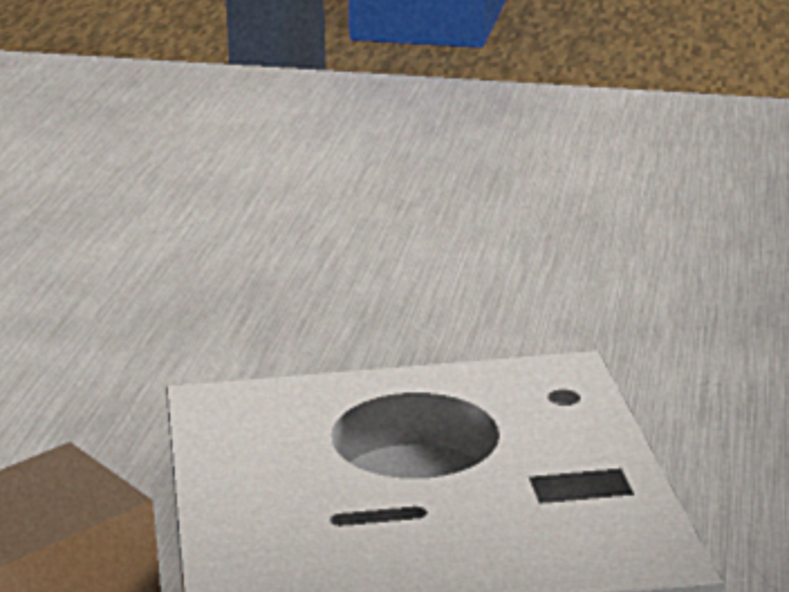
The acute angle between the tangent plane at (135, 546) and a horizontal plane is 90°.
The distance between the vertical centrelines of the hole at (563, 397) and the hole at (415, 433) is 1.8 in.
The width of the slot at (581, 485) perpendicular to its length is 0.5 in.
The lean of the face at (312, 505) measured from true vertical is 90°.
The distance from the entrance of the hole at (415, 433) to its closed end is 0.7 in.
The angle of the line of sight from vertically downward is 64°.
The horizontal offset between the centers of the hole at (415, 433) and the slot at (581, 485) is 1.9 in.
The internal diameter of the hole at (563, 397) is 0.4 in.
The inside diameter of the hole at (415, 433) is 1.7 in.
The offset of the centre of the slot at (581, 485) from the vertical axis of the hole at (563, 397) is 1.8 in.
